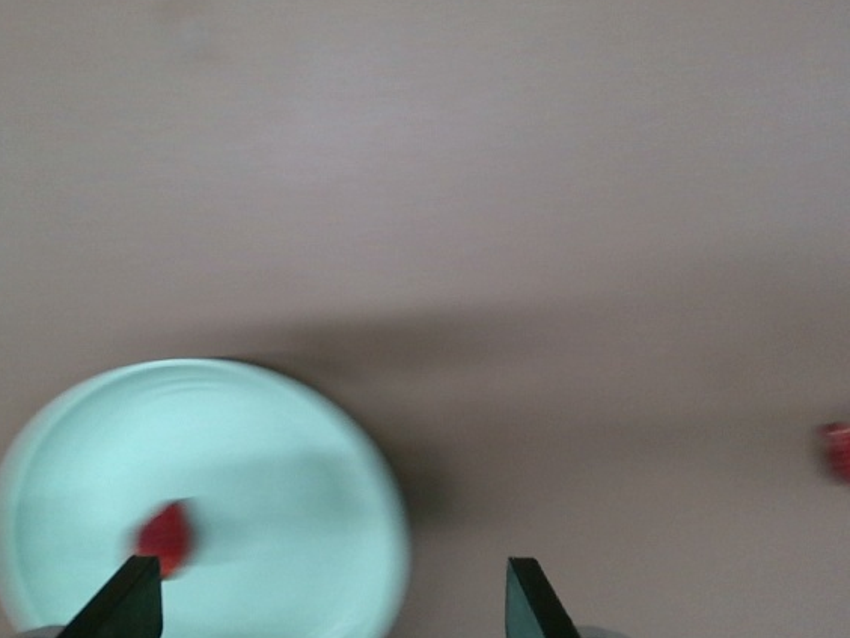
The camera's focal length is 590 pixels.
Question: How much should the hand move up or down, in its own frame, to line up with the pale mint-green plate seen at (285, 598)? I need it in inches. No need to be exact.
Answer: Down by 3 inches.

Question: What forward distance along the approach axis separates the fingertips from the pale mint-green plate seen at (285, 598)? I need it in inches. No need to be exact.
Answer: 6 inches.

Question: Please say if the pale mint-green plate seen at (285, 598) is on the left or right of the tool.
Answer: Left.

